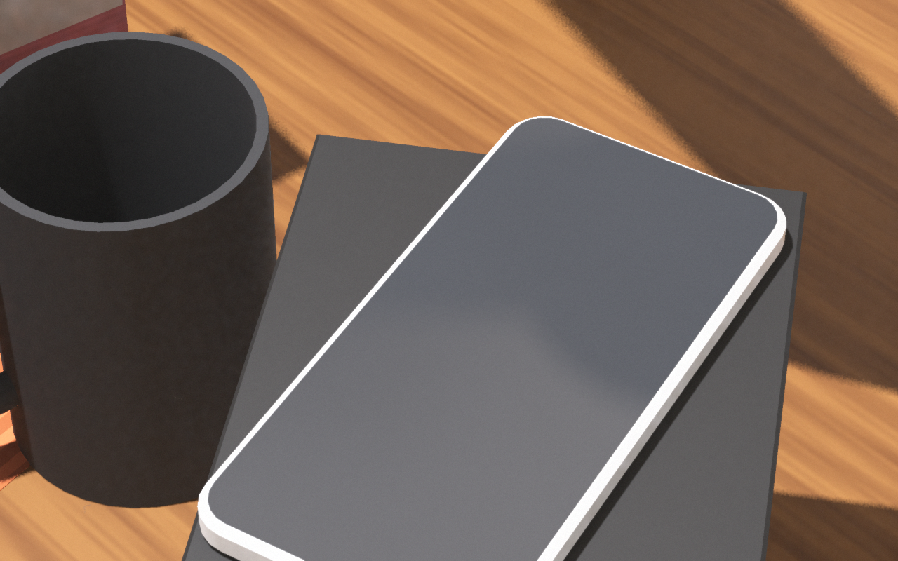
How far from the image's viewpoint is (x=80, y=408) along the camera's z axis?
0.66 metres

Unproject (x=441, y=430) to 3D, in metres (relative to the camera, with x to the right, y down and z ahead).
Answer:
(-0.002, 0.031, 0.534)

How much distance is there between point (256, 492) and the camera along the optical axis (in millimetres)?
522

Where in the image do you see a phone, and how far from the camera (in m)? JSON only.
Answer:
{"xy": [501, 362], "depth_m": 0.548}

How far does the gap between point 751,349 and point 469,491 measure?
7.8 cm

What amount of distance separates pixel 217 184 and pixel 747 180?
6.81 inches

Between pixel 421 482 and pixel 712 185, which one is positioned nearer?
pixel 421 482

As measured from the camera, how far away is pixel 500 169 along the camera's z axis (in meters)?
0.59

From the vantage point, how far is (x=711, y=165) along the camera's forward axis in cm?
78.1

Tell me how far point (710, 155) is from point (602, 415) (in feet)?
0.85

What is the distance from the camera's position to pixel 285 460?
528 mm

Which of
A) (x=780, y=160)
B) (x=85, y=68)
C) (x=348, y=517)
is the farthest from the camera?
(x=780, y=160)

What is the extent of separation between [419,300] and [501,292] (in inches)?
0.70

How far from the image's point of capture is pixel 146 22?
0.83 m

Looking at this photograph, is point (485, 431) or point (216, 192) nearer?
point (485, 431)

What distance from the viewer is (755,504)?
20.90 inches

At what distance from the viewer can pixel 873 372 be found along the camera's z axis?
72.1 cm

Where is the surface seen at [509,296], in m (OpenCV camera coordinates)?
(0.013, 0.003, 0.561)
